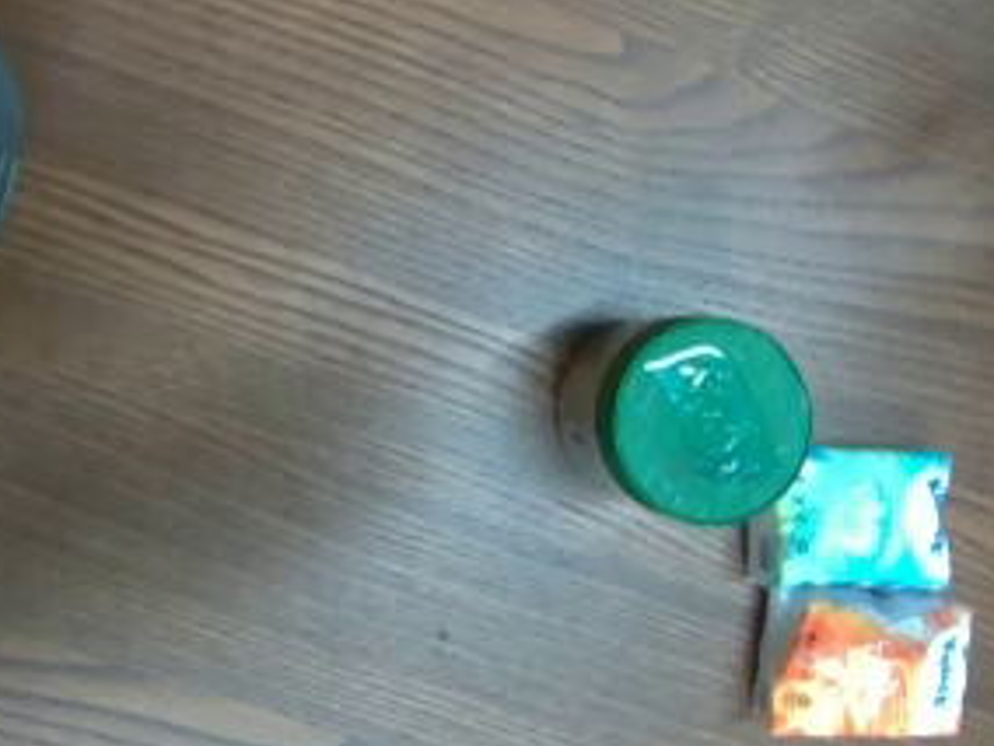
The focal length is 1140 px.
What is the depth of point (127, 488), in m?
0.407
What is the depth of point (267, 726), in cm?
41.2
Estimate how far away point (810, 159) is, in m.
0.452
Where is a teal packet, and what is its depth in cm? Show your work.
Pixel: (845, 530)
Edges: (848, 581), (851, 448)
Apparent size = sqrt((851 - 848)**2 + (581 - 448)**2) = 133 px
True size ~ 4.8 cm
Distance = focal length * true size / apparent size = 1140 * 4.8 / 133 = 41.1 cm
